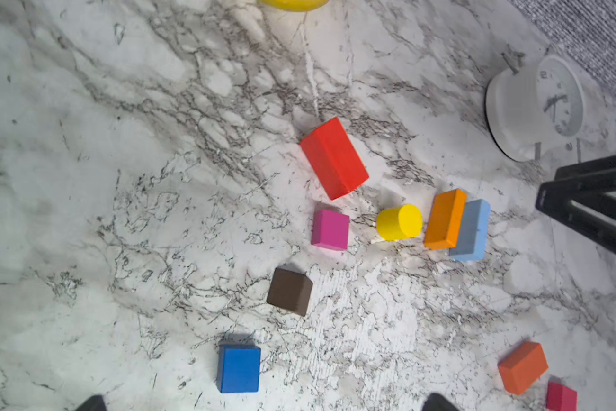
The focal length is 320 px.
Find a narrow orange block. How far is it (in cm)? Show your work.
Position in the image: (446, 214)
Edges: (439, 249), (451, 190)
Apparent span = sqrt((451 - 439)^2 + (249 - 190)^2) = 60 px
True span: about 6.1 cm
Depth = focal length * true span / apparent span = 320 * 6.1 / 60 = 32.5 cm
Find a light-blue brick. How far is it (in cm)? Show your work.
Position in the image: (474, 223)
Edges: (465, 261), (475, 200)
Apparent span = sqrt((475 - 465)^2 + (261 - 200)^2) = 62 px
True span: about 6.5 cm
Depth = focal length * true span / apparent span = 320 * 6.5 / 62 = 33.5 cm
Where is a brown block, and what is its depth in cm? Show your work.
Position in the image: (291, 287)
Edges: (270, 285), (309, 296)
Apparent span = sqrt((309 - 270)^2 + (296 - 285)^2) = 41 px
True span: about 3.4 cm
Depth = focal length * true span / apparent span = 320 * 3.4 / 41 = 26.5 cm
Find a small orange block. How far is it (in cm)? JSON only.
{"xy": [522, 368], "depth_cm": 35.1}
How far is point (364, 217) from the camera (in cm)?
31.7
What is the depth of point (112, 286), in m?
0.227
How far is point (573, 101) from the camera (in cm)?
40.1
